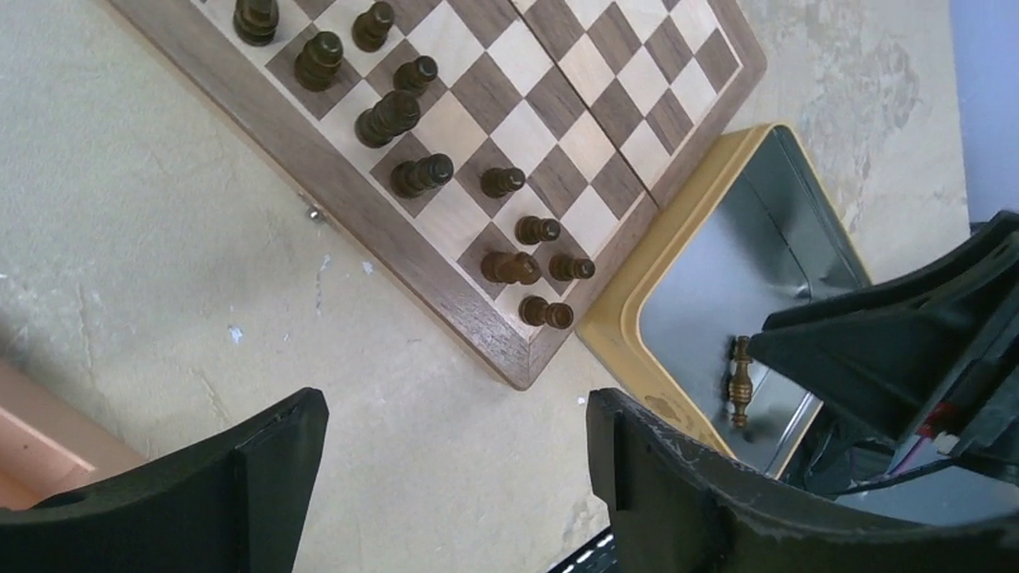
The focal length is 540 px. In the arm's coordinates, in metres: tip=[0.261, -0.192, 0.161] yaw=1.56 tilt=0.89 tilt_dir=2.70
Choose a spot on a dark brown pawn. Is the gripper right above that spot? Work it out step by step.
Dark brown pawn: at (370, 30)
Spot straight below the gripper: (343, 343)
Gap right in the picture ≈ 0.002 m
Gap up in the picture ≈ 0.142 m
Picture right, in the arm's axes = (cos(yaw), sin(yaw)) = (cos(1.56), sin(1.56)) = (0.011, 1.000)
Picture up, in the arm's axes = (-sin(yaw), cos(yaw)) = (-1.000, 0.011)
Move = gap right * picture right + gap up * picture up = 0.002 * (0.011, 1.000) + 0.142 * (-1.000, 0.011) = (-0.142, 0.004) m
Target = tip + move = (0.261, -0.192) + (-0.142, 0.004) = (0.119, -0.188) m
Length of the move = sqrt((-0.142)^2 + 0.004^2) = 0.142 m
Lined up (within 0.02 m)? 0.142 >= 0.02, so no
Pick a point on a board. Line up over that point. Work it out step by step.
Board: at (512, 116)
Spot straight below the gripper: (343, 343)
Gap right in the picture ≈ 0.082 m
Gap up in the picture ≈ 0.119 m
Picture right, in the arm's axes = (cos(yaw), sin(yaw)) = (cos(1.56), sin(1.56)) = (0.011, 1.000)
Picture up, in the arm's axes = (-sin(yaw), cos(yaw)) = (-1.000, 0.011)
Move = gap right * picture right + gap up * picture up = 0.082 * (0.011, 1.000) + 0.119 * (-1.000, 0.011) = (-0.118, 0.083) m
Target = tip + move = (0.261, -0.192) + (-0.118, 0.083) = (0.143, -0.109) m
Length of the move = sqrt((-0.118)^2 + 0.083^2) = 0.144 m
Lined up already (within 0.02 m)? 0.144 >= 0.02, so no
